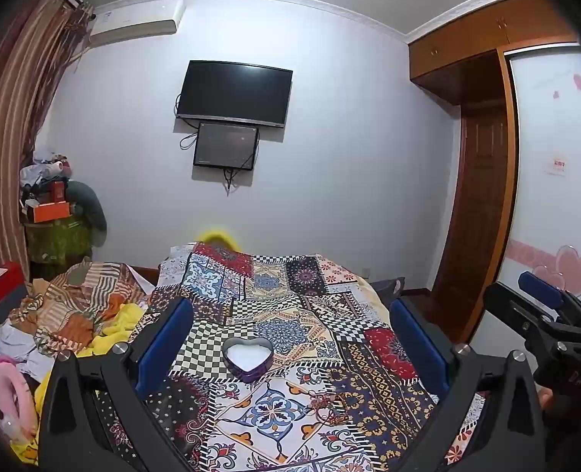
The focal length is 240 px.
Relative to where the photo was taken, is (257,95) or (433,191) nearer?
(257,95)

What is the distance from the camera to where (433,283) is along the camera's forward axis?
2.074 metres

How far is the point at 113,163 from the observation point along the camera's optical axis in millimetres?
1274

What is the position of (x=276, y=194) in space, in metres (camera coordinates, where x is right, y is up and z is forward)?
(-0.098, 0.290, 1.604)

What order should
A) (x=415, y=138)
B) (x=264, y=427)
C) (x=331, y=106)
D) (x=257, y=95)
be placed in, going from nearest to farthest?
(x=264, y=427) → (x=257, y=95) → (x=331, y=106) → (x=415, y=138)

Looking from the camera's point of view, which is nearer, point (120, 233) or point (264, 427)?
point (264, 427)

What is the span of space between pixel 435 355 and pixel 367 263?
1.958m

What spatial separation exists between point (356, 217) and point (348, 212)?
0.087m

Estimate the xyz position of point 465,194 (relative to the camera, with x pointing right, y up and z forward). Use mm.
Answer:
(1621, 381, 1709)

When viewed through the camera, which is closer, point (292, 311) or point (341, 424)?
point (341, 424)

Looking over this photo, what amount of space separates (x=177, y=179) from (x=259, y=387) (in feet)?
4.745

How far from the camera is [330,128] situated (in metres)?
1.558

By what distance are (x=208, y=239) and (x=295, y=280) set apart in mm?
870

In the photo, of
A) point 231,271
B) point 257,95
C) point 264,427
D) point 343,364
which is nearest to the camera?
point 264,427

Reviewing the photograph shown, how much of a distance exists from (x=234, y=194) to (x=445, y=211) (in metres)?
1.977

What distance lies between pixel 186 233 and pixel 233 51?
136.8 centimetres

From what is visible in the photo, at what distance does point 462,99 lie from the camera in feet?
4.968

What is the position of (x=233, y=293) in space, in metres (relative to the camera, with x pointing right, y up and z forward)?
(-0.184, -0.185, 0.727)

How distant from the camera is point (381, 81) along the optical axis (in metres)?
1.526

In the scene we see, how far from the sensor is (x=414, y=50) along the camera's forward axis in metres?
1.402

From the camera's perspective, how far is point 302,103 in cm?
147.0

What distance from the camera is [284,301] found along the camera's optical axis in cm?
67.4

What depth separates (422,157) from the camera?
1779 millimetres
